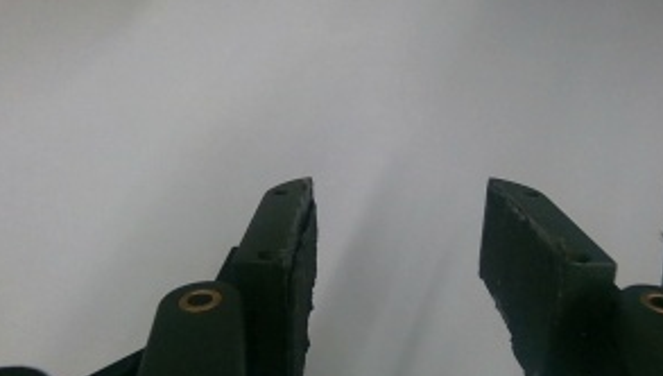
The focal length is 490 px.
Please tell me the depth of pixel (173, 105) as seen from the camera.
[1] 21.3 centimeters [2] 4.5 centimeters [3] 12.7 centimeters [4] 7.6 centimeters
1
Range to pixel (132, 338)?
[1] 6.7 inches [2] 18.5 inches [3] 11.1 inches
1
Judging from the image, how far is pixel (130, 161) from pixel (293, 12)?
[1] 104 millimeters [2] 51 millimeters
1
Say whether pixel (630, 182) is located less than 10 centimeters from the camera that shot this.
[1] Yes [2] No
2
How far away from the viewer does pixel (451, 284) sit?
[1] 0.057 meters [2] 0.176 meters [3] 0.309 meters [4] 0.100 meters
2
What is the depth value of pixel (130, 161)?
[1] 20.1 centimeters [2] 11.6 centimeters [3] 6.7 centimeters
1
